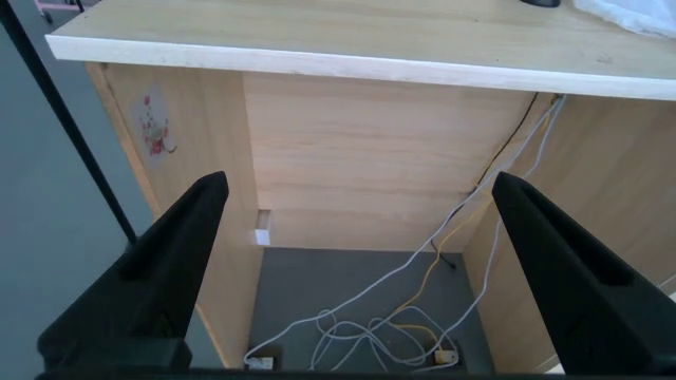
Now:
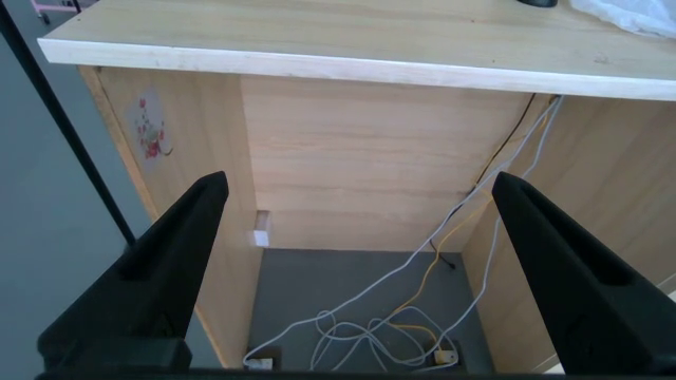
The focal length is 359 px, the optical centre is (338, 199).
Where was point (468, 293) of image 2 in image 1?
[469, 294]
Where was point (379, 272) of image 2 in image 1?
[380, 272]
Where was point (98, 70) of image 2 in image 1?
[104, 66]
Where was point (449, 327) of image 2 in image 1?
[450, 327]
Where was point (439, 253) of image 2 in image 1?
[440, 254]
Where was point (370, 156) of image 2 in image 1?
[371, 156]
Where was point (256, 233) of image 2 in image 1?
[257, 232]
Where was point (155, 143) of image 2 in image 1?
[159, 140]
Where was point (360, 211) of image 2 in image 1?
[361, 211]
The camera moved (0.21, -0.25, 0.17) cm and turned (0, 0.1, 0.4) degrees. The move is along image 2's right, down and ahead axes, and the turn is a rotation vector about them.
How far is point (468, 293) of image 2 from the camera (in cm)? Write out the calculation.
Match in image 1: (469, 294)
Lens distortion: small
With the camera's turn undone = (469, 294) rotated by (0, -0.1, -0.4) degrees = (469, 293)
Disparity in x = 469 - 468 = 1 px, too small to triangulate
Depth by eye ~ 122.4 cm
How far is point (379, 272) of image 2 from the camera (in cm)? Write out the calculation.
Match in image 1: (380, 272)
Lens distortion: small
With the camera's turn undone = (380, 272) rotated by (0, -0.1, -0.4) degrees = (380, 272)
Disparity in x = 380 - 379 = 1 px, too small to triangulate
Depth by eye ~ 125.0 cm
